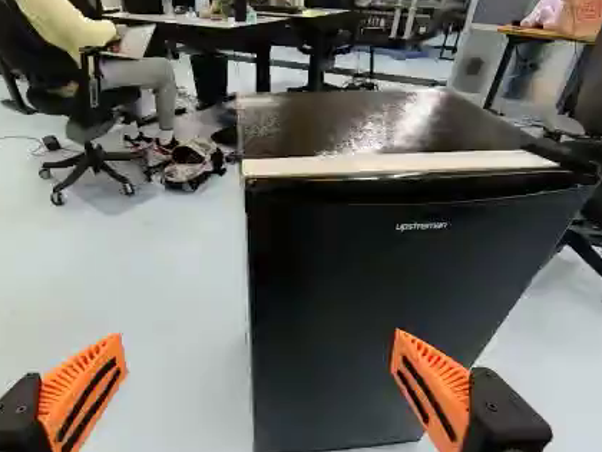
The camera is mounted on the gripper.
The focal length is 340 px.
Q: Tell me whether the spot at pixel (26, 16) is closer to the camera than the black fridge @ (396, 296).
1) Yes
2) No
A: 2
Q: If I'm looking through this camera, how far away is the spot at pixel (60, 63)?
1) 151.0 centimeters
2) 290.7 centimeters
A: 1
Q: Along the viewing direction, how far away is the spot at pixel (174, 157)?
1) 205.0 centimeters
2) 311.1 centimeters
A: 1
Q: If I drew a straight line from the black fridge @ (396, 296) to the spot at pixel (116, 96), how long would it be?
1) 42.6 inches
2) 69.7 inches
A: 2
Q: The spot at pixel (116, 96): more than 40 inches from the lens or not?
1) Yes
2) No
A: 1
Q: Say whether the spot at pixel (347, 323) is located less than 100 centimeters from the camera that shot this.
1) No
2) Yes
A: 2
